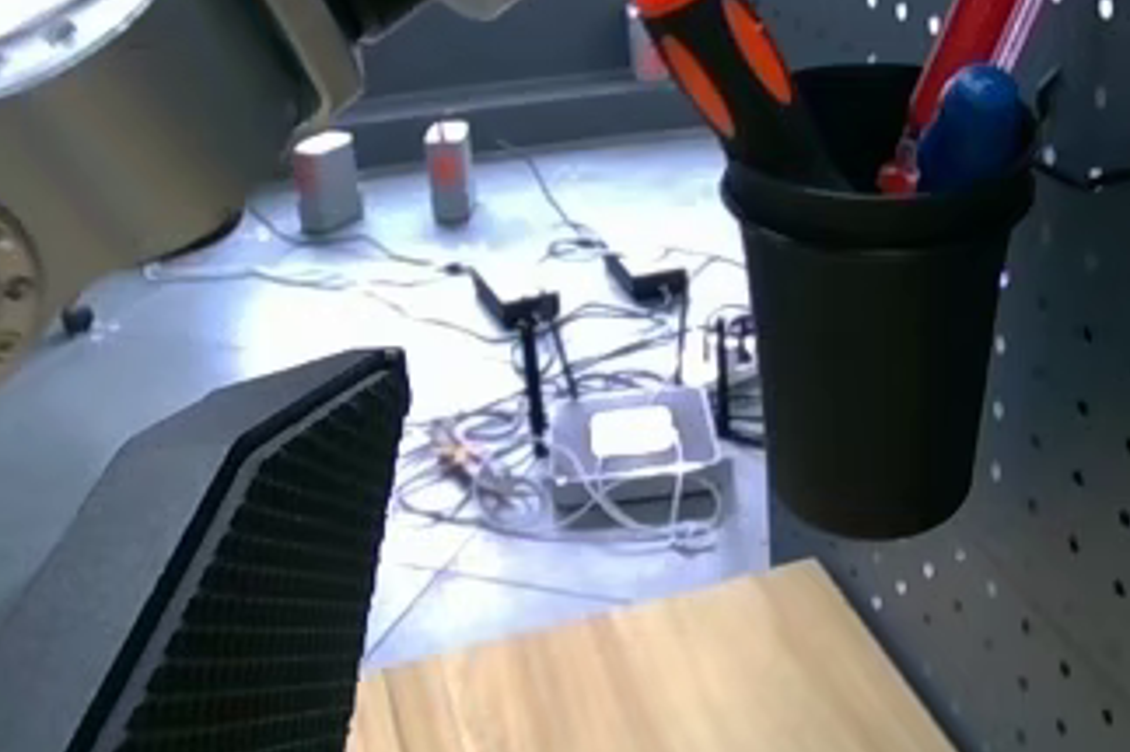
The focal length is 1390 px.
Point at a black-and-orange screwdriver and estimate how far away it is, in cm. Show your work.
Position in the image: (718, 64)
Opposite edges: (689, 97), (778, 49)
Span in the image = sqrt((778 - 689)**2 + (97 - 49)**2) = 101 px
True span ~ 2.3 cm
Depth = focal length * true span / span in the image = 1390 * 2.3 / 101 = 31.7 cm
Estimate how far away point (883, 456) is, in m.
0.352
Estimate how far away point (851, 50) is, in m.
0.508
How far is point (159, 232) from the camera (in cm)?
22.2
